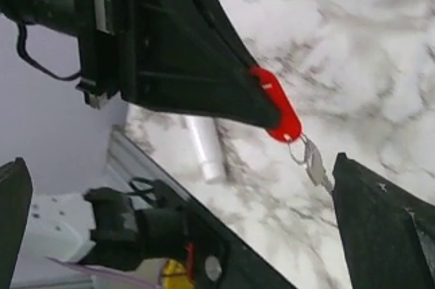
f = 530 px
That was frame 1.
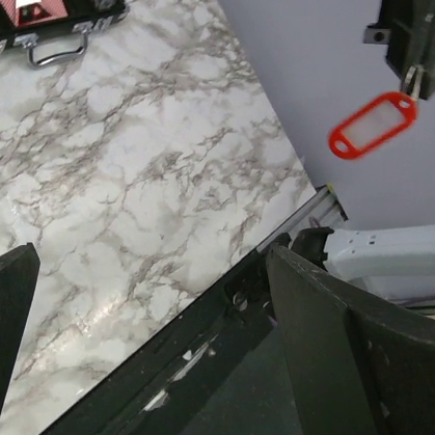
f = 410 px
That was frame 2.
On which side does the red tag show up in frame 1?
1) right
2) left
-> 1
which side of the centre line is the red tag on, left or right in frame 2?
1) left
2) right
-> 2
